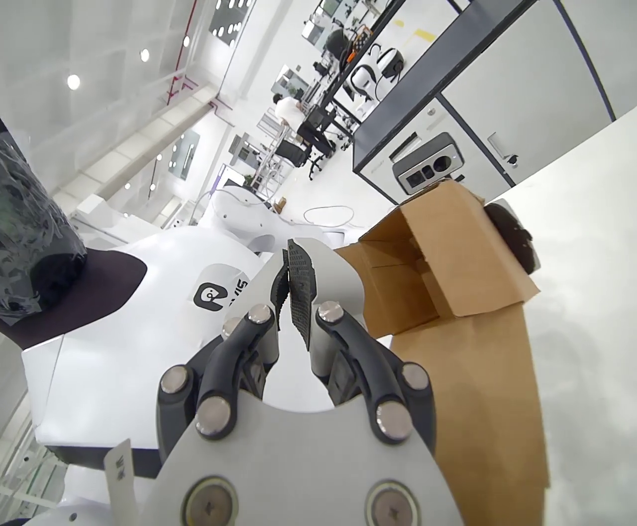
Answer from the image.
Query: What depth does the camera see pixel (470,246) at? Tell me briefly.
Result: 12.5cm, roughly.
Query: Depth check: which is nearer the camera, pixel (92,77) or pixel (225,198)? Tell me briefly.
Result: Pixel (225,198) is nearer the lens.
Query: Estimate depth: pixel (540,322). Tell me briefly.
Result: 42.7cm.
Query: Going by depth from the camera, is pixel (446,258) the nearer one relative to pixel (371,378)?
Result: No
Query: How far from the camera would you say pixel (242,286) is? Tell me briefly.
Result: Roughly 27.9cm.
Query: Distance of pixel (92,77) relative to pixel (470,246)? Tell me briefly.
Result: About 590.3cm, straight-line.
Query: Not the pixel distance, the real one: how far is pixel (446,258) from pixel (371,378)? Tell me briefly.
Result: My estimate is 9.2cm.
